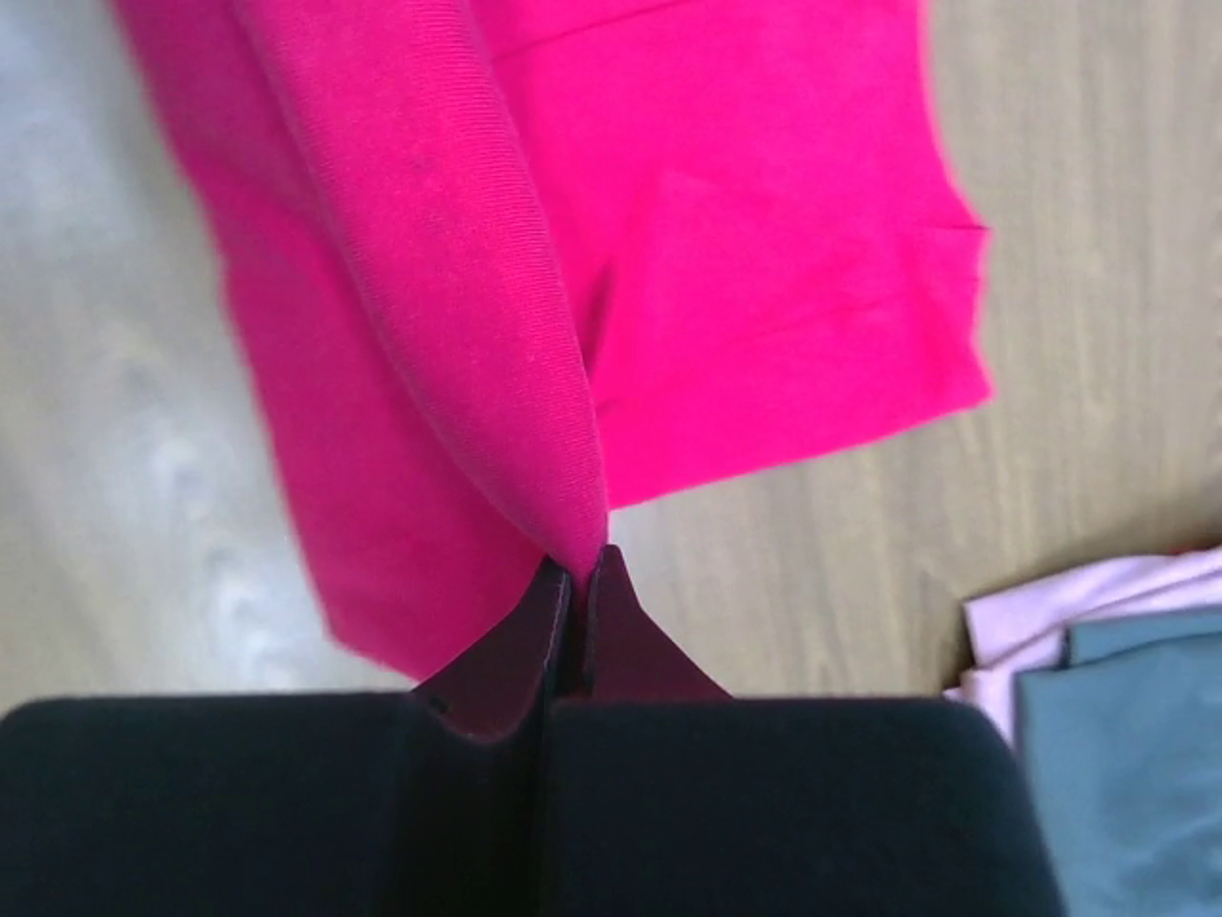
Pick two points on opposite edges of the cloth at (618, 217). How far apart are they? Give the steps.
Physical size ≈ 25.9 cm
Edges: (245, 347), (927, 110)
Apparent size = sqrt((927 - 245)^2 + (347 - 110)^2) = 722 px
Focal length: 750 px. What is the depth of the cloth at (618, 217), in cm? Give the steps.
Depth = focal length * physical size / apparent size = 750 * 25.9 / 722 = 26.9 cm
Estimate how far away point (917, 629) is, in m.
0.351
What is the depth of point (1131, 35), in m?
0.305
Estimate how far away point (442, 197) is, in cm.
12.7
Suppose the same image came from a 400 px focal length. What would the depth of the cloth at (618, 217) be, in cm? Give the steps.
Depth = focal length * physical size / apparent size = 400 * 25.9 / 722 = 14.3 cm
